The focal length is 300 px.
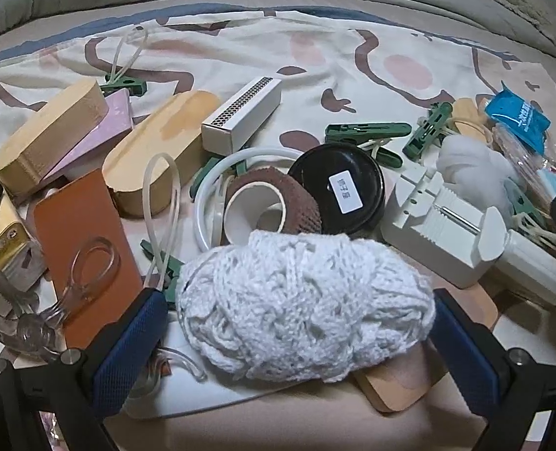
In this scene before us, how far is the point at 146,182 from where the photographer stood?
5.39 inches

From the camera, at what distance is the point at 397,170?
17.2 centimetres

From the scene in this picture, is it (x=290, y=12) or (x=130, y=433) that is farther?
(x=290, y=12)

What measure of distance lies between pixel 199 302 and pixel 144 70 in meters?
0.211

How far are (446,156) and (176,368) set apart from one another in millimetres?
171

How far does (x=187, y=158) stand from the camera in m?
0.152

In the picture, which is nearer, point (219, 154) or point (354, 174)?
point (354, 174)

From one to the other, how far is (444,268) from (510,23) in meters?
0.809

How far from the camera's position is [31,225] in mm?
120

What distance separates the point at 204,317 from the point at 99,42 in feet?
0.914

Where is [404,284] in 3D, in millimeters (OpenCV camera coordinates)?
(38, 19, 87)

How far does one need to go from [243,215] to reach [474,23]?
0.758 metres

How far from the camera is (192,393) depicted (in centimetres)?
9.9

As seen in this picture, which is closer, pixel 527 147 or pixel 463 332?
pixel 463 332

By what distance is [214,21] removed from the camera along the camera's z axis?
0.758 ft

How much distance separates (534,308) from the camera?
126mm

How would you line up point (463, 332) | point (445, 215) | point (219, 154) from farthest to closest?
point (219, 154) → point (445, 215) → point (463, 332)

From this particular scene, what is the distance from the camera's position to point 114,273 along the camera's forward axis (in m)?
0.114

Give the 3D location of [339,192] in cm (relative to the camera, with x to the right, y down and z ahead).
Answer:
(2.8, -1.5, 13.4)

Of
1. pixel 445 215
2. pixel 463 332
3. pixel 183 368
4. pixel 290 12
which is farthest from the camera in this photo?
pixel 290 12

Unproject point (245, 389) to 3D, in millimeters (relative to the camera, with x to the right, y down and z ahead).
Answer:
(-13, 62, 102)

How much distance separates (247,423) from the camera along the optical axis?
0.322 ft

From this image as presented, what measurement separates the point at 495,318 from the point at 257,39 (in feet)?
0.869
